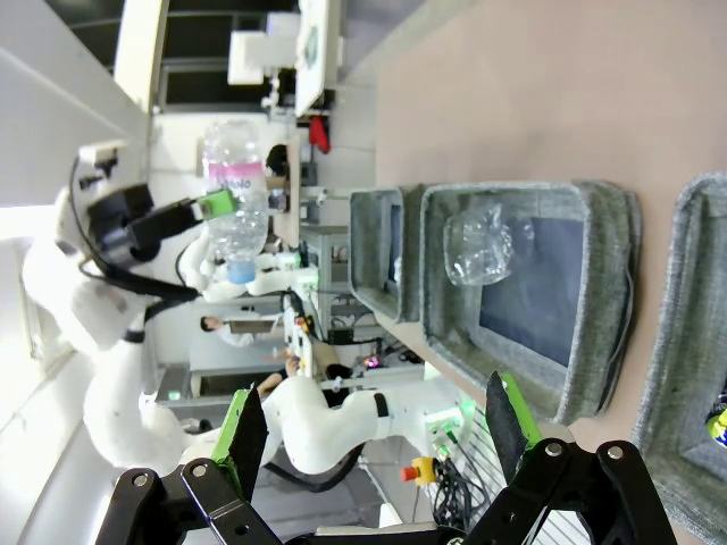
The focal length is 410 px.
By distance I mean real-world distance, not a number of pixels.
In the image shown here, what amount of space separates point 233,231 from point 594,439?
1.418ft

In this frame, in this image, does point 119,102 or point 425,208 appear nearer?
point 425,208

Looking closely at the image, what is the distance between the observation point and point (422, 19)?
248.9 cm

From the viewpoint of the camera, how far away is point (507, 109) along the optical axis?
1.568 feet

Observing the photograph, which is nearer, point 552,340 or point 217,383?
point 552,340

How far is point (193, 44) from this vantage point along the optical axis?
517.7 centimetres

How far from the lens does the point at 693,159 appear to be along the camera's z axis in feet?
0.803

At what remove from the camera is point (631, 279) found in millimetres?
303

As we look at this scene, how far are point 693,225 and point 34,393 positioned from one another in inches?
120.57

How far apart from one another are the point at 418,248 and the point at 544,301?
0.234 m

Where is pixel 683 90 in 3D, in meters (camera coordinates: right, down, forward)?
(0.266, -0.158, 0.239)

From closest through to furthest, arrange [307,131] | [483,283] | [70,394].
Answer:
1. [483,283]
2. [70,394]
3. [307,131]

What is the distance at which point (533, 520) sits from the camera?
0.253 feet

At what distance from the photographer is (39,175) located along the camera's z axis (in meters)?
2.181

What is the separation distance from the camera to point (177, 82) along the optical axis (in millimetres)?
5229

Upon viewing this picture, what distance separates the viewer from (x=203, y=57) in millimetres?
5275

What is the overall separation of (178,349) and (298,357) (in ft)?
11.843

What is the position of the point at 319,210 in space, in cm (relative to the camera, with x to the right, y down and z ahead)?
(-36.6, -63.7, 365.6)

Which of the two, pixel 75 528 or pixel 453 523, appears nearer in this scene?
pixel 453 523

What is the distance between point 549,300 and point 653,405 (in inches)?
8.37

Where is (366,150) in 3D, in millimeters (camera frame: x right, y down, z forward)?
(47, -1119, 3415)

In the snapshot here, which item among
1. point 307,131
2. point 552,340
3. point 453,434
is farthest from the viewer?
point 307,131

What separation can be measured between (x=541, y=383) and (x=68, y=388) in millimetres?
3310
